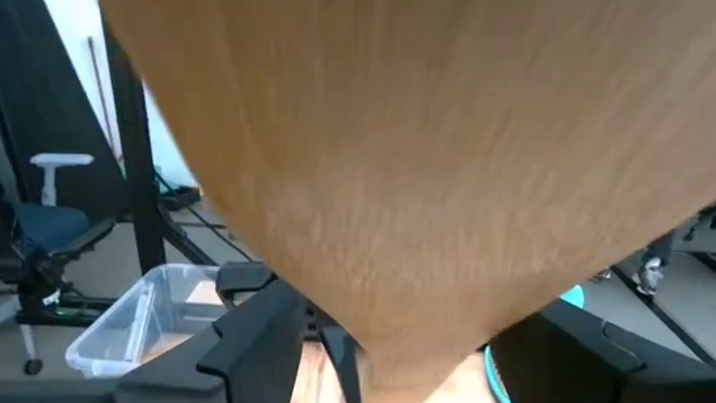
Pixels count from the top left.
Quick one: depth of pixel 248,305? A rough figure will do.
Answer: roughly 8 centimeters
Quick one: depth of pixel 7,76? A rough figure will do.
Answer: roughly 236 centimeters
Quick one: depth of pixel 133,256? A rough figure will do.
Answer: roughly 291 centimeters
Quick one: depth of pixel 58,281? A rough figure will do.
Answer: roughly 84 centimeters
